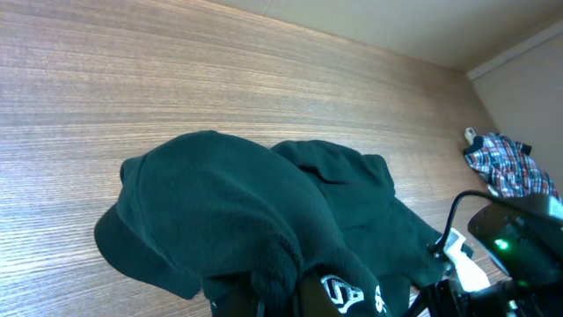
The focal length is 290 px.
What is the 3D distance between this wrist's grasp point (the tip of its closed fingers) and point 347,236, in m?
0.325

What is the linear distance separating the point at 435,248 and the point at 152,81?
0.416 metres

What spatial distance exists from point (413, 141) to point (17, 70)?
62.3cm

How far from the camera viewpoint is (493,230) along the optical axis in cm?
25.8

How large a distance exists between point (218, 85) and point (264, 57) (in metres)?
0.113

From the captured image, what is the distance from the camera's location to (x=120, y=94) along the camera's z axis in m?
0.326

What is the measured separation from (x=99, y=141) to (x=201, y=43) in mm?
208

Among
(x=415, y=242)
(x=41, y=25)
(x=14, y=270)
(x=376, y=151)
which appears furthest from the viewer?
(x=376, y=151)

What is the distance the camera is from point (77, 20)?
0.338 m

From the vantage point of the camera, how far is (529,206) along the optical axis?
24.7 cm

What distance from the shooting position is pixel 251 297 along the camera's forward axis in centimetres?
6.2

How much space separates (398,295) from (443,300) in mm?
98

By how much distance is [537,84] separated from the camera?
31.27 inches

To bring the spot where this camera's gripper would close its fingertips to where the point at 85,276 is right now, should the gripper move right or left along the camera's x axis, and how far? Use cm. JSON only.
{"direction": "left", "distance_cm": 16.7}

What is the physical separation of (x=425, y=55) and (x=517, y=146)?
34.2 centimetres

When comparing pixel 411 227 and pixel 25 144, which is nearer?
pixel 25 144

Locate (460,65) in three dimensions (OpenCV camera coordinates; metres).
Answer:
(0.548, -0.288, 0.868)

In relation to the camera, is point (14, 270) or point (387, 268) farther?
point (387, 268)

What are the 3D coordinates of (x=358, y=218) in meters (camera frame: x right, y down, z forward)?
(0.111, 0.086, 0.414)

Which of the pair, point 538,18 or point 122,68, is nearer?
point 122,68

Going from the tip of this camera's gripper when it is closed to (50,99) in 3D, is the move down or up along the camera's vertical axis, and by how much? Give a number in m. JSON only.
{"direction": "up", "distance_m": 0.095}

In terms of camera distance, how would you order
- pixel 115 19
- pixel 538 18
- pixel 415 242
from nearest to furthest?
pixel 115 19 → pixel 415 242 → pixel 538 18

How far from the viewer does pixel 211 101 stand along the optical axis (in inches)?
15.10

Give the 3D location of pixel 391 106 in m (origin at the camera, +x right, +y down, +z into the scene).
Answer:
(0.234, -0.114, 0.606)

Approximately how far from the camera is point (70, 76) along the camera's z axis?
307 mm

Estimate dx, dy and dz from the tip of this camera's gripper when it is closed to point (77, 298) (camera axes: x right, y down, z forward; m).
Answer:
(-0.168, 0.082, 0.139)

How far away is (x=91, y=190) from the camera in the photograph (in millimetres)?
272
